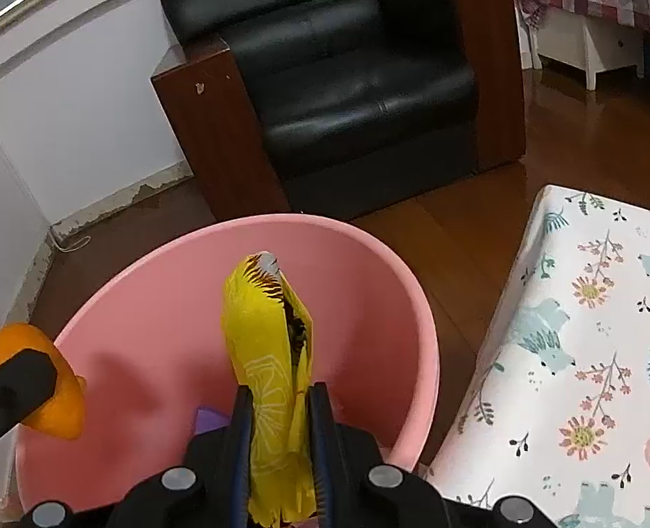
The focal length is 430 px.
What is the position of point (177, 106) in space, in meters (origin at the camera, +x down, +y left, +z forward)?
(-0.336, 0.303, 0.816)

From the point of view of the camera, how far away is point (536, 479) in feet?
0.462

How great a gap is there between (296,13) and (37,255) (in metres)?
1.314

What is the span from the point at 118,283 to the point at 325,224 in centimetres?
14.0

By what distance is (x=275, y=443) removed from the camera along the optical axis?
106 millimetres

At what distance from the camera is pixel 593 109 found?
133.9 cm

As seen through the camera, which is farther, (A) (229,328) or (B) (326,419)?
(A) (229,328)

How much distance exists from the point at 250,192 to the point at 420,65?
549 millimetres

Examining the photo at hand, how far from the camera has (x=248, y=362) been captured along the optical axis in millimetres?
118

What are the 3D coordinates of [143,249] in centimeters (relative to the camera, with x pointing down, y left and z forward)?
(-5.3, 59.8, 132.6)

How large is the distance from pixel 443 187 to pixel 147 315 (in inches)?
40.12

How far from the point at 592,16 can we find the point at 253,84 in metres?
1.393

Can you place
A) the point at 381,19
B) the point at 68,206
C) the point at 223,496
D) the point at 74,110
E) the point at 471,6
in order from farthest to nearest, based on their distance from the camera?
1. the point at 68,206
2. the point at 74,110
3. the point at 381,19
4. the point at 471,6
5. the point at 223,496

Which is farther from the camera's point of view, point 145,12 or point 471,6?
point 145,12

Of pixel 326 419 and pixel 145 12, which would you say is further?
pixel 145 12

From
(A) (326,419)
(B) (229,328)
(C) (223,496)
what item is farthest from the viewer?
(B) (229,328)

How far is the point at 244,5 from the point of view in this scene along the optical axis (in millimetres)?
1154

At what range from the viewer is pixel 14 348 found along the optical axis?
119mm

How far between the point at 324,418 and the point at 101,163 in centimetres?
174.4

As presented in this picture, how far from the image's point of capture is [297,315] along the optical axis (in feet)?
0.443

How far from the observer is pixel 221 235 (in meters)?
0.266

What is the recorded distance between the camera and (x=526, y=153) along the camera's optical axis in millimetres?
1201

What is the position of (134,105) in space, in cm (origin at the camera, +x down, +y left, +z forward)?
(-61.9, 71.3, 143.6)
